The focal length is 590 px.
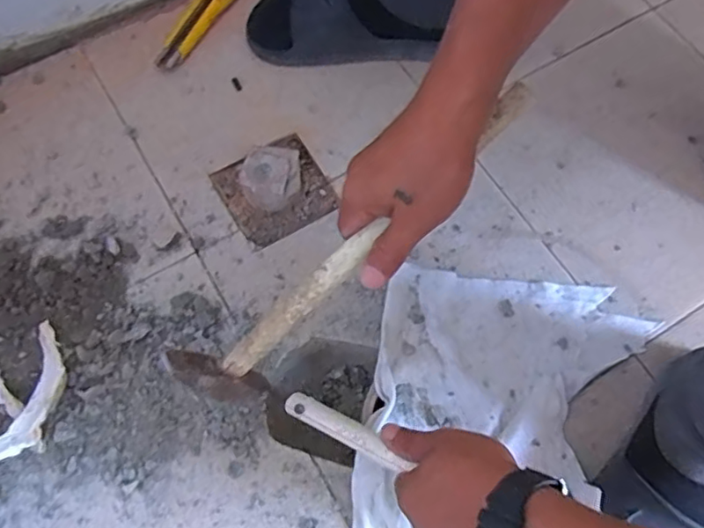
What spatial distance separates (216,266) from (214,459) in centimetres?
18.1

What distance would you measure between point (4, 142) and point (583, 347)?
63.2 cm

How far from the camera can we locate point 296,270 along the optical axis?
0.579 meters

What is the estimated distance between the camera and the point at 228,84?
2.192ft

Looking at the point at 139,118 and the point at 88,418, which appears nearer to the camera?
the point at 88,418

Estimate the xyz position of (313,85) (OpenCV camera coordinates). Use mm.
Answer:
(-43, -199, 661)

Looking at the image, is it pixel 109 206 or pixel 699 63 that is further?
pixel 699 63

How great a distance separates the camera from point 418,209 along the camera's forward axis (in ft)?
1.255

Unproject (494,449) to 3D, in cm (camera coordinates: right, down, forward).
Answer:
(9.5, 12.4, 40.0)

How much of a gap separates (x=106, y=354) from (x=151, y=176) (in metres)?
0.192

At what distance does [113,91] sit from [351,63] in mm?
271

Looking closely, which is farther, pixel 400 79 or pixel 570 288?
pixel 400 79

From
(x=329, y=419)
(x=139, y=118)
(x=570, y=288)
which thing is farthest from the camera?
(x=139, y=118)

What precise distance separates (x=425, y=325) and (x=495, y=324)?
0.065m

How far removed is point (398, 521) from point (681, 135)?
0.499 m

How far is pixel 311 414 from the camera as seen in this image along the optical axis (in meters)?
0.511

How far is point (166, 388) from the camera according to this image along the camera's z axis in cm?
52.8

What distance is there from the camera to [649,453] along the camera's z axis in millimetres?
475

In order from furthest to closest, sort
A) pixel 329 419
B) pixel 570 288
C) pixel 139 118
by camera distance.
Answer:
1. pixel 139 118
2. pixel 570 288
3. pixel 329 419

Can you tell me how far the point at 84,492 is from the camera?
49.8 centimetres

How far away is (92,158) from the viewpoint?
2.052 ft

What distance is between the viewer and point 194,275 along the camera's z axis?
22.69 inches

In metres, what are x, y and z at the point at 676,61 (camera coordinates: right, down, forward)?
(0.375, -0.234, 0.692)
